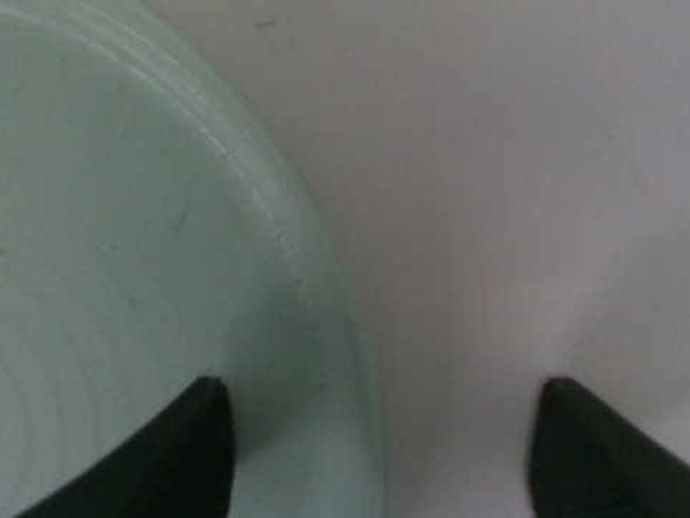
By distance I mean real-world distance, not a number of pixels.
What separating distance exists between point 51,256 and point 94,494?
2.22 inches

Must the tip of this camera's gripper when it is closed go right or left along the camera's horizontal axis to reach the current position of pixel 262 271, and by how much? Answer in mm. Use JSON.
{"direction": "left", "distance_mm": 22}

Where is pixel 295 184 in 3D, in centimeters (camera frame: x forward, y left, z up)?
(11.9, 0.9, 1.4)

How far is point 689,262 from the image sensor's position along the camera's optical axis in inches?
4.72

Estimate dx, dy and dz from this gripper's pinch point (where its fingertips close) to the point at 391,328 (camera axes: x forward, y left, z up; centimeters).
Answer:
(0.7, -0.3, 1.8)

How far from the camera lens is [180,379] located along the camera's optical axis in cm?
12.2

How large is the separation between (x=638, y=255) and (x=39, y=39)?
116 millimetres

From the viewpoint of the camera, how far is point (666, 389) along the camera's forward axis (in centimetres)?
12.2

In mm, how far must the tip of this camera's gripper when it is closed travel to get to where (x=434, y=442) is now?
15

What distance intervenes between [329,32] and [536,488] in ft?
0.298

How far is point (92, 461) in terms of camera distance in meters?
0.126

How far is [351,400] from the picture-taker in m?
0.123

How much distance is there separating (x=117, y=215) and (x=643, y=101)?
0.320 ft

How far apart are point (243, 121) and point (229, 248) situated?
23mm

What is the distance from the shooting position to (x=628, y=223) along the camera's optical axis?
0.120 meters

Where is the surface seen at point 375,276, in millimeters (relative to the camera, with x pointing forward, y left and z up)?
(125, -6, -3)

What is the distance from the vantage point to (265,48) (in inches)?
4.85

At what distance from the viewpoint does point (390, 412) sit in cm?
12.6

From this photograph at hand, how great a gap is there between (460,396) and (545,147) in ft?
0.163

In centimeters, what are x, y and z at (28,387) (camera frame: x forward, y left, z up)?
(12.4, 6.0, -2.4)

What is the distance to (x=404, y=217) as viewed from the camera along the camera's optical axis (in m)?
0.124
